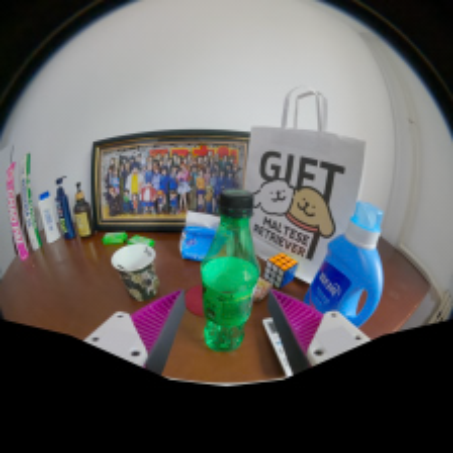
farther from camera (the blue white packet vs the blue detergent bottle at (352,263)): The blue white packet
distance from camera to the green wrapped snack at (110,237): 19.6 inches
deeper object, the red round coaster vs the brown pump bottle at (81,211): The brown pump bottle
